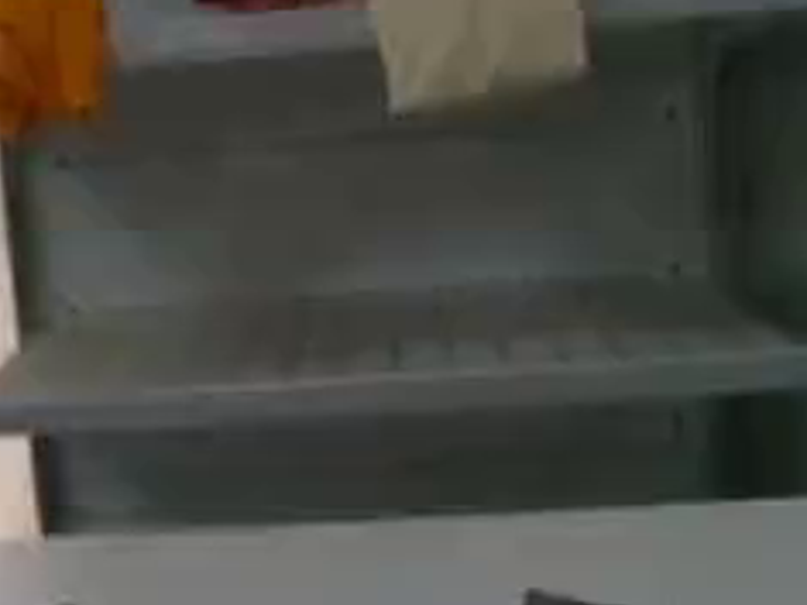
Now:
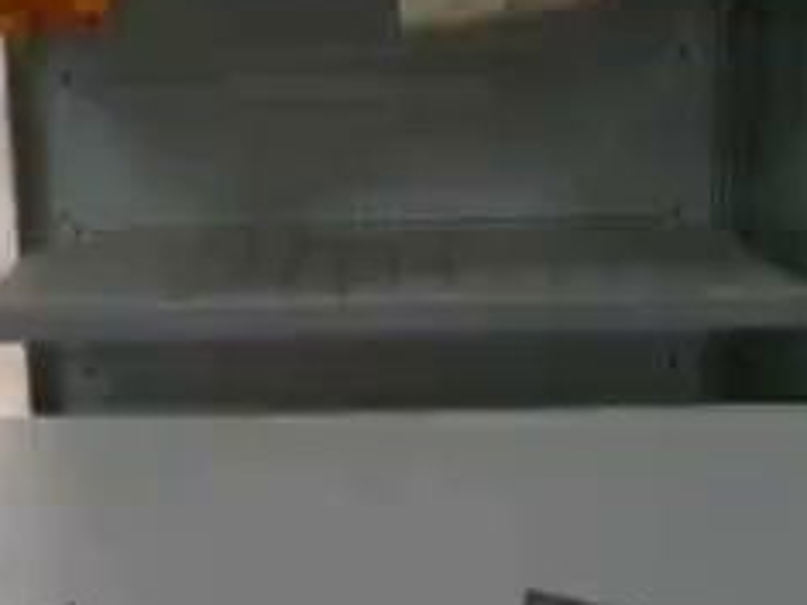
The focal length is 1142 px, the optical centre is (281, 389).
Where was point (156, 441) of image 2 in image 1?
[162, 561]
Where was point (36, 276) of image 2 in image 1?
[37, 363]
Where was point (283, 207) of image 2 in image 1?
[281, 282]
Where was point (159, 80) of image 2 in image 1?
[153, 162]
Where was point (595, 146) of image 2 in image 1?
[589, 209]
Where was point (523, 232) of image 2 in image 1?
[522, 298]
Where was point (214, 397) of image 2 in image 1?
[220, 473]
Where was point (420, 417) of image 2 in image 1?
[428, 524]
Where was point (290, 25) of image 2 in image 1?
[280, 103]
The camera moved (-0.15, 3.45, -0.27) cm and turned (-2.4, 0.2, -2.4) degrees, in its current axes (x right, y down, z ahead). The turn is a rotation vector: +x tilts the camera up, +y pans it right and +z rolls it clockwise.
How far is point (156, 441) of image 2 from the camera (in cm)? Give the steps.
In image 1: (162, 561)
Lens distortion: small
Without the rotation = (162, 561) rotated by (2.4, -0.2, 2.4) degrees = (153, 507)
Disparity in y = 507 − 441 = 66 px
Pixels from centre = 507 − 389 = 118 px
Depth = (focal length × move down − pixels from centre × move ahead) ÷ disparity = (1142 × 3.45 − 118 × (-0.27)) ÷ 66 = (3939.9 − (-31.86)) ÷ 66 = 3971.76 ÷ 66 = 60.2 cm
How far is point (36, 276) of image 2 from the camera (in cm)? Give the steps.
In image 1: (37, 363)
Lens distortion: small
Without the rotation = (37, 363) rotated by (2.4, -0.2, 2.4) degrees = (35, 305)
Disparity in y = 305 − 276 = 29 px
Pixels from centre = 305 − 389 = -84 px
Depth = (focal length × move down − pixels from centre × move ahead) ÷ disparity = (1142 × 3.45 − (-84) × (-0.27)) ÷ 29 = (3939.9 − 22.68) ÷ 29 = 3917.22 ÷ 29 = 135.1 cm
